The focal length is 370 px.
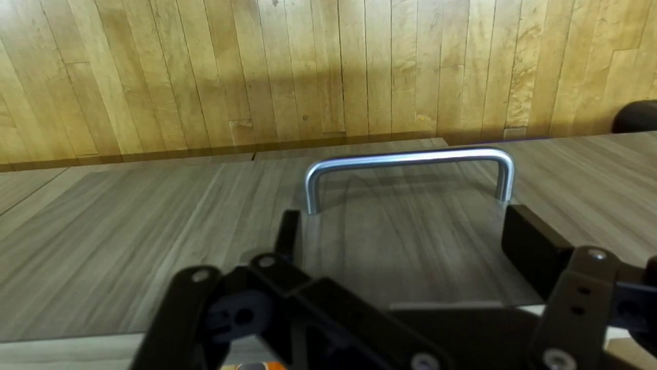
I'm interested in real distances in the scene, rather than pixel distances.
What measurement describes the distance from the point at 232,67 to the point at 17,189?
0.522m

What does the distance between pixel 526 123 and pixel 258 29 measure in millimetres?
698

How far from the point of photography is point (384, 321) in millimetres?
80

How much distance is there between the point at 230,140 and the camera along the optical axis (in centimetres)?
95.0

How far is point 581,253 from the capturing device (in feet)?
0.373

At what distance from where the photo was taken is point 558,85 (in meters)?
0.914

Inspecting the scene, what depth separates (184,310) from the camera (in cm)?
9.1

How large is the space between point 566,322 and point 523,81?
0.966 m

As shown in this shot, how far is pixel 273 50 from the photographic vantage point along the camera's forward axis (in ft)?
2.817

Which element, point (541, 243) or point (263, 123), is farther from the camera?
point (263, 123)

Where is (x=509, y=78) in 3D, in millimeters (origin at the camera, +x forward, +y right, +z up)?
(904, 428, 245)

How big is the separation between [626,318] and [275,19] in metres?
0.851

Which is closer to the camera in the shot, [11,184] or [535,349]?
[535,349]

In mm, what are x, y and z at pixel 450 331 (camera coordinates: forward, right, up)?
(85, 27, -34)

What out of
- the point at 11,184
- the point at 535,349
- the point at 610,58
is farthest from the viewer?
the point at 610,58

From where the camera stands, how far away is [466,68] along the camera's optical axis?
89.0cm

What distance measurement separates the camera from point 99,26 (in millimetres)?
829
